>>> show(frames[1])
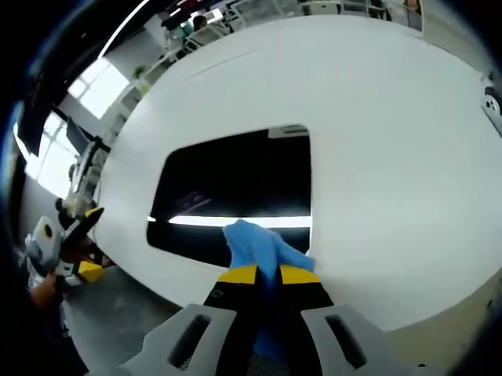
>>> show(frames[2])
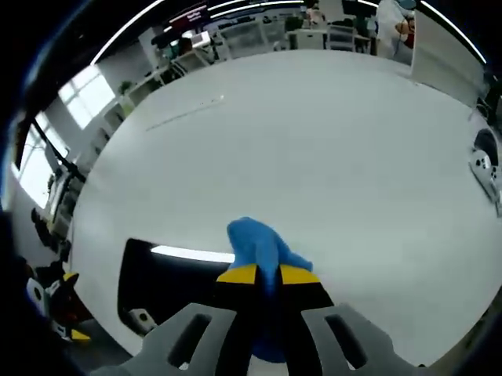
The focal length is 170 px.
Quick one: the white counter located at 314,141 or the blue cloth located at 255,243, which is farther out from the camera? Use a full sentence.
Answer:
Of the blue cloth located at 255,243 and the white counter located at 314,141, the more remote from the camera is the white counter.
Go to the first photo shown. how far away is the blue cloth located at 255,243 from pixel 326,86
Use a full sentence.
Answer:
Between pixel 326,86 and the blue cloth located at 255,243, the distance is 0.237 m.
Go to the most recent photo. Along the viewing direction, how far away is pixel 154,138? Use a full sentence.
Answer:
From where the picture was taken, pixel 154,138 is about 0.377 m away.
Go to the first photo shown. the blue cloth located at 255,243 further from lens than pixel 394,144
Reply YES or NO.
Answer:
NO
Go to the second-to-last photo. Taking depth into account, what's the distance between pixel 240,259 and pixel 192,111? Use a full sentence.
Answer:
The real-world distance between pixel 240,259 and pixel 192,111 is approximately 0.313 m.
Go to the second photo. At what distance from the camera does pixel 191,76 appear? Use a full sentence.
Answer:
Along the camera's viewing axis, pixel 191,76 is 0.718 m out.
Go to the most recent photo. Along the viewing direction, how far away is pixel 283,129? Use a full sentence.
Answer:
From where the picture was taken, pixel 283,129 is about 0.272 m away.
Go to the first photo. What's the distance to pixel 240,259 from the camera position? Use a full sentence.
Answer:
The depth of pixel 240,259 is 0.118 m.
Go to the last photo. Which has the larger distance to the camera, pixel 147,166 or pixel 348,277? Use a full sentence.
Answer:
In terms of distance to the camera, between pixel 147,166 and pixel 348,277 the larger belongs to pixel 147,166.
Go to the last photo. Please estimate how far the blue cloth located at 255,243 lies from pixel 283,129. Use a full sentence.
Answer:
A string stretched from the blue cloth located at 255,243 to pixel 283,129 would measure 0.218 m.
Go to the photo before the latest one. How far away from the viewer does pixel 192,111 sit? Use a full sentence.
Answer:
The distance between the camera and pixel 192,111 comes out to 0.298 m.
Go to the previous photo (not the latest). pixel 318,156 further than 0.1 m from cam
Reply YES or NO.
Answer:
YES
